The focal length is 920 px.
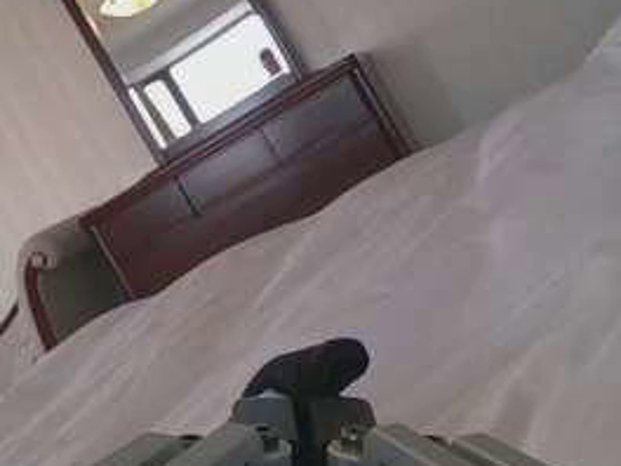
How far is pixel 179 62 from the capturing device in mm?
3597

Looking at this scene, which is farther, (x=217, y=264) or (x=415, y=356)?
(x=217, y=264)

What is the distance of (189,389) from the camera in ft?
2.538

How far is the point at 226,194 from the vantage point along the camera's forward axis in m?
3.184

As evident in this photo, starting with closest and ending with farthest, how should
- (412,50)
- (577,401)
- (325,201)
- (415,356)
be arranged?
1. (577,401)
2. (415,356)
3. (325,201)
4. (412,50)

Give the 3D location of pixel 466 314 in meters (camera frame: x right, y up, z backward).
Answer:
(0.095, -0.050, -0.574)

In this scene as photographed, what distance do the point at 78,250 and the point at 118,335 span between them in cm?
183.3

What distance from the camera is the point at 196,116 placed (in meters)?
3.629

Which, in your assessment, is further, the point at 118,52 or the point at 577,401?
the point at 118,52

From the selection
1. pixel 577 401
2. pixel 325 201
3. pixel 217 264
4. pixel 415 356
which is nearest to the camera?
pixel 577 401

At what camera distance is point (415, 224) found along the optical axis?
91.0 centimetres

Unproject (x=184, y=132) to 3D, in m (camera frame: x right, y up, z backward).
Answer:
(-0.503, 0.397, -3.633)

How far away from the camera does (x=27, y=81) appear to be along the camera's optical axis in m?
3.703

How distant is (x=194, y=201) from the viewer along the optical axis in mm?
3213

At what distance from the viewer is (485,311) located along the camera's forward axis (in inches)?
22.03

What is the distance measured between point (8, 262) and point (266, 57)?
1413mm

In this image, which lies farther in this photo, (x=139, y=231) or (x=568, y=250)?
(x=139, y=231)

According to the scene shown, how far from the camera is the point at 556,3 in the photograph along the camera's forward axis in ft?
11.055

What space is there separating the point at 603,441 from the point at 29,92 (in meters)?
3.666

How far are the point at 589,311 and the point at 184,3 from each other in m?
3.290

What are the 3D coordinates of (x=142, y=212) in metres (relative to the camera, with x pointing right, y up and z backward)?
(-0.601, 0.071, -3.258)

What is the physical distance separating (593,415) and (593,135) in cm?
49.8

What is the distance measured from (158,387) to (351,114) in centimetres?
231.5
